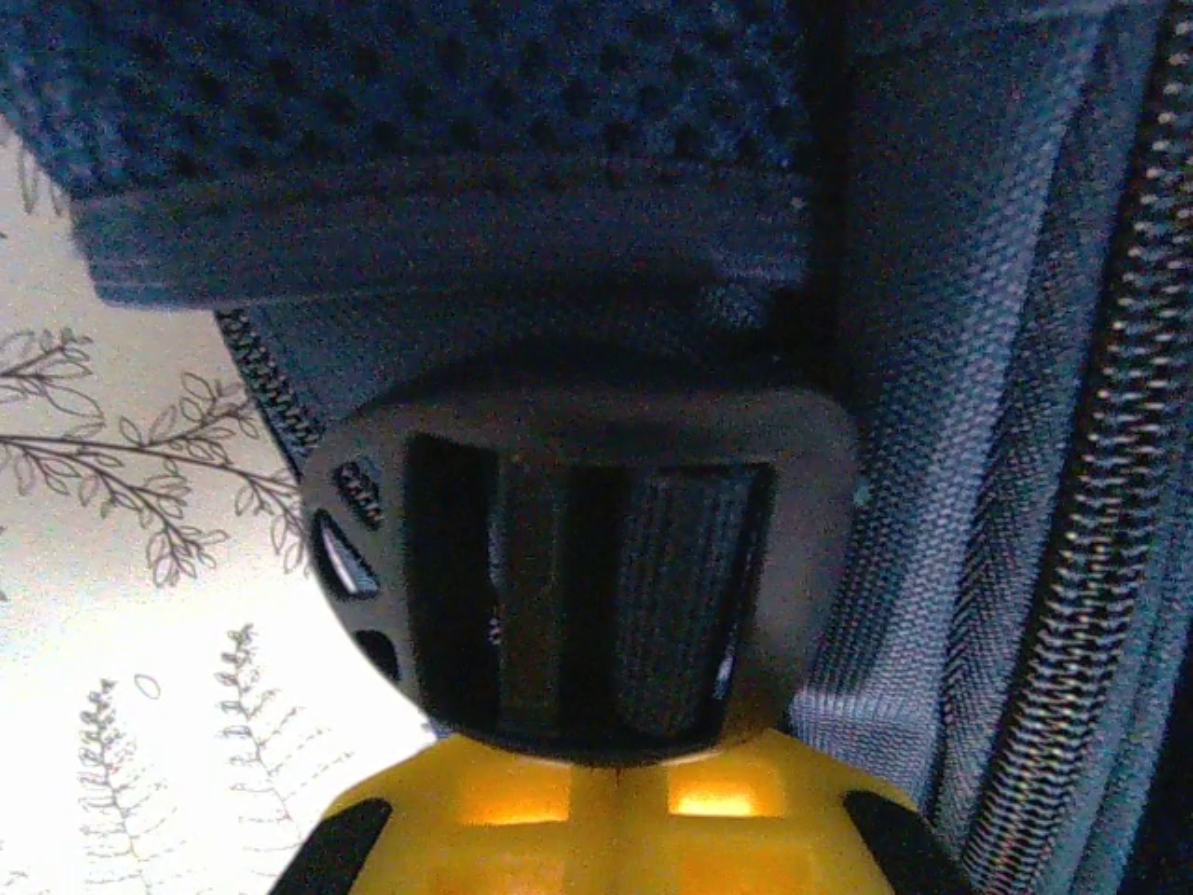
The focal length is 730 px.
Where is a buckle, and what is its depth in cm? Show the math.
Pixel: (603, 560)
Opposite edges: (574, 759), (580, 378)
Span in the image = √((580 - 574)² + (759 - 378)²) = 381 px
Actual span ≈ 3.4 cm
Depth = focal length × actual span / span in the image = 730 × 3.4 / 381 = 6.5 cm
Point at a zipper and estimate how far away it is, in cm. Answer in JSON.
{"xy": [1128, 433], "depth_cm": 6.7}
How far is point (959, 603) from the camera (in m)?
0.077
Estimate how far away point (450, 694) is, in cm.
6.8
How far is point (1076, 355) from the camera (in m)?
0.067
